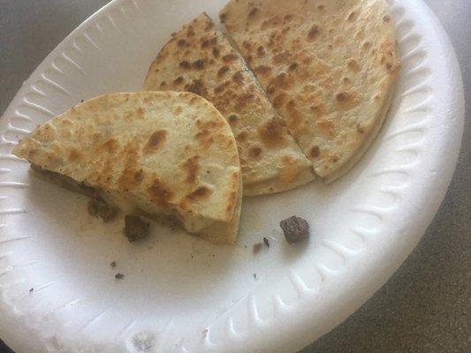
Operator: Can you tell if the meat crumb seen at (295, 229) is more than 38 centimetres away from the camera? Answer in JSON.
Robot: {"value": false}
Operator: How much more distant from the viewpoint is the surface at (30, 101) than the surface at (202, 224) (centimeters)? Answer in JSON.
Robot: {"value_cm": 5.8}
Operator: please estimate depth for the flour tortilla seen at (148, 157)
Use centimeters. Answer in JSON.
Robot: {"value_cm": 30.9}
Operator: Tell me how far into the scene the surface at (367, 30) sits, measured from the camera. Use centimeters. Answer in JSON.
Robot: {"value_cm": 31.1}
